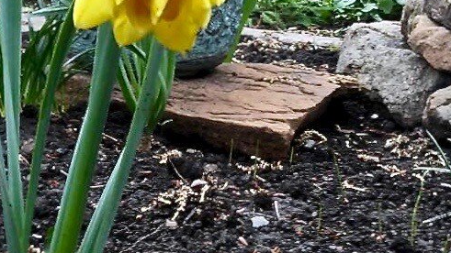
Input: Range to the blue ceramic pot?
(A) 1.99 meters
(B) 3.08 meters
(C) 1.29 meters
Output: (A)
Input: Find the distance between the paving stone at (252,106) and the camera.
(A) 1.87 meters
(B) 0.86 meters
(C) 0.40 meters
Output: (A)
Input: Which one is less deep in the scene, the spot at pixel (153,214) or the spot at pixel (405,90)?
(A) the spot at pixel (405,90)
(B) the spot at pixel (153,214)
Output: (B)
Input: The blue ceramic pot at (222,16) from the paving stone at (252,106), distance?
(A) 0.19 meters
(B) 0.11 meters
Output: (A)
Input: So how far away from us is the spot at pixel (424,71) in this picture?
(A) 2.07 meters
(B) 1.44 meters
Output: (A)
